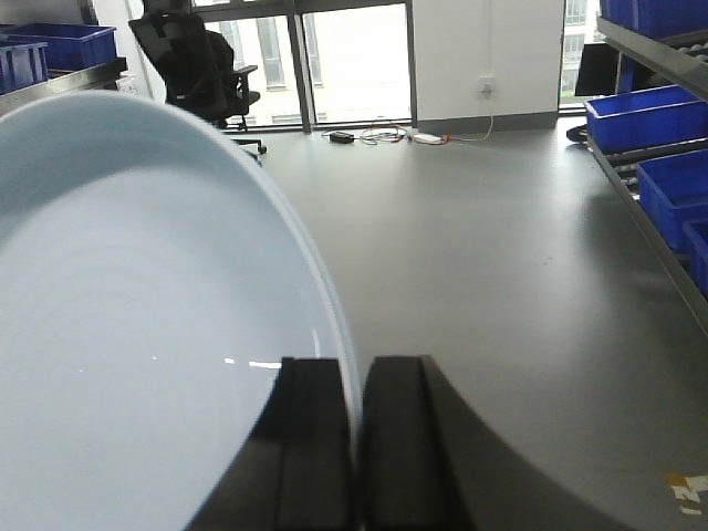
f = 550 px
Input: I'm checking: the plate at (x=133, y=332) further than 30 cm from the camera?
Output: Nope
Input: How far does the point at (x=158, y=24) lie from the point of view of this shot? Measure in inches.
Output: Approx. 124.0 in
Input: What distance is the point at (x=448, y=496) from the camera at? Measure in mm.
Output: Approx. 75 mm
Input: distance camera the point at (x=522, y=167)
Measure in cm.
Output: Approx. 306.4 cm
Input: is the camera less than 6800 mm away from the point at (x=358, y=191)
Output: Yep
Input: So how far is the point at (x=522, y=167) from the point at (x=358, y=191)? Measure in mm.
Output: Approx. 924 mm
